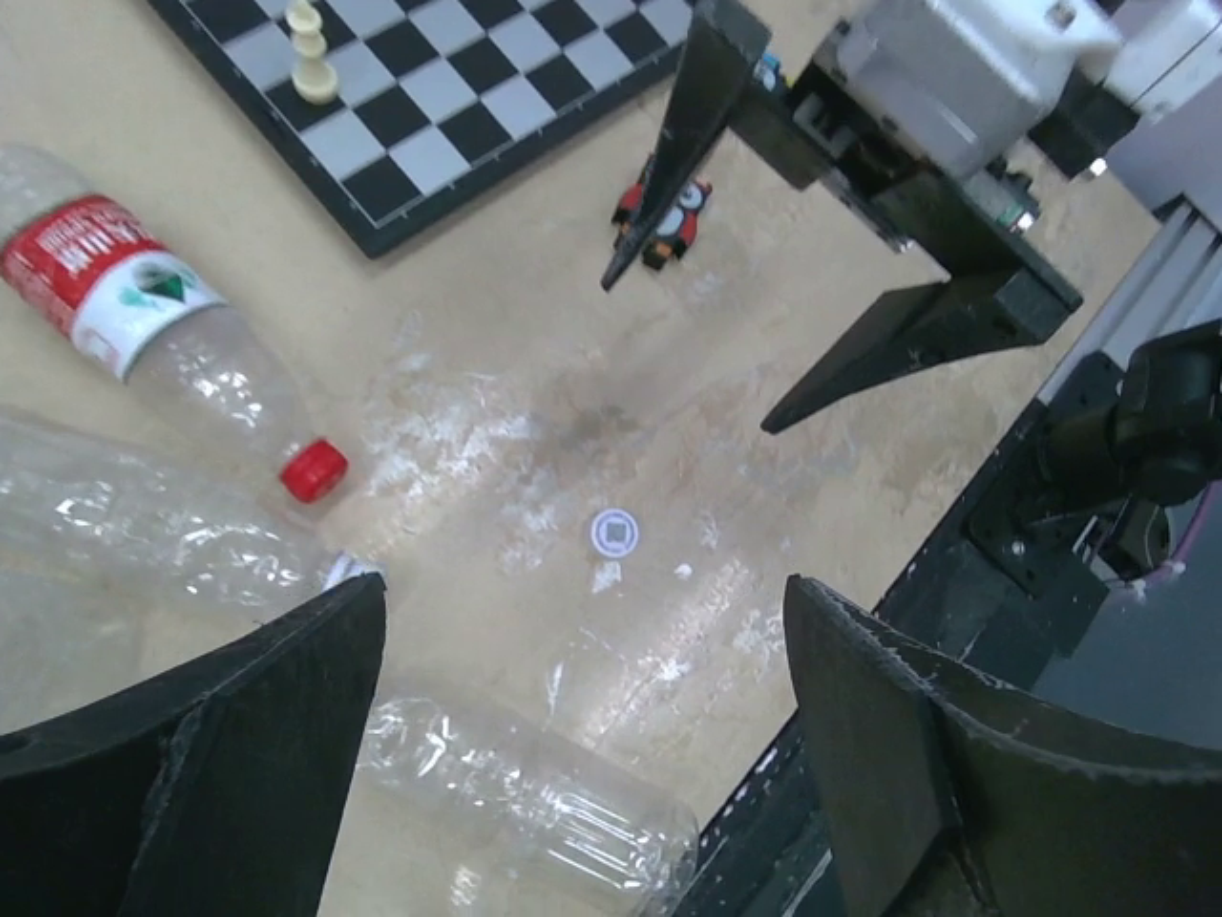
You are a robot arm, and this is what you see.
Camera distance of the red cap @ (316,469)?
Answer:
About 14.7 inches.
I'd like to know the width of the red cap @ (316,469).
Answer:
About 1.2 inches.
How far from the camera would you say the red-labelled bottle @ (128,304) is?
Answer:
About 13.8 inches.
